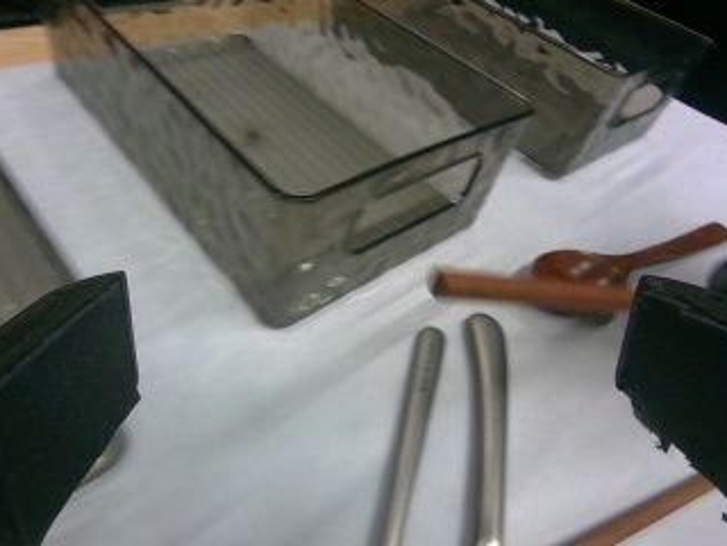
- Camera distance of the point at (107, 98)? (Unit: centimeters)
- Roughly 25.6 centimeters from the viewpoint.
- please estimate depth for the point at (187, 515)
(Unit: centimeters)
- 16.2 centimeters or so.
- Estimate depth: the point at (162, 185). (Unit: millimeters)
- Maybe 246 millimeters.
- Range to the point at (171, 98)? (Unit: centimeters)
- Approximately 19.4 centimeters.
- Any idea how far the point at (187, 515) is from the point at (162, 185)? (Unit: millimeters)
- ~158 millimeters
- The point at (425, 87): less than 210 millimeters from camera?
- No.
